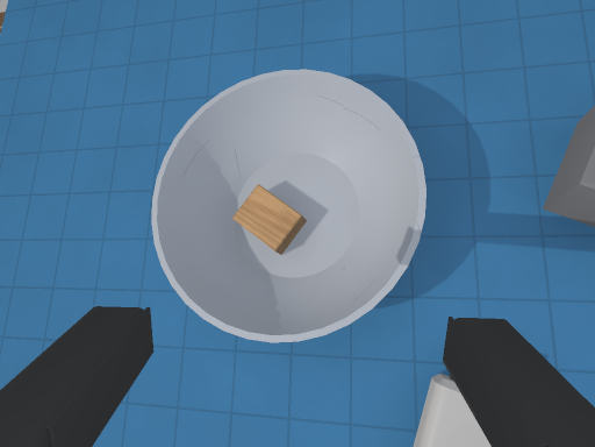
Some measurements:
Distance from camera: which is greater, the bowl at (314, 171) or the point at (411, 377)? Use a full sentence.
Comparing the bowl at (314, 171) with the point at (411, 377), the object at greater depth is the bowl at (314, 171).

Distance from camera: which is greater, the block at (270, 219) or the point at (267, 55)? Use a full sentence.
Comparing the block at (270, 219) with the point at (267, 55), the object at greater depth is the point at (267, 55).

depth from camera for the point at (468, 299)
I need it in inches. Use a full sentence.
The camera sees the point at (468, 299) at a depth of 7.3 in.

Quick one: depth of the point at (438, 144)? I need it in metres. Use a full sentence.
The distance between the lens and the point at (438, 144) is 0.205 m.

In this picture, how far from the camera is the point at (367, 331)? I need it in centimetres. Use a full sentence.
In this image, the depth of the point at (367, 331) is roughly 19.2 cm.

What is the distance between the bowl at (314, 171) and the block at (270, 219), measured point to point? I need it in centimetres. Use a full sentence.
The 3D distance between the bowl at (314, 171) and the block at (270, 219) comes to 3.8 cm.

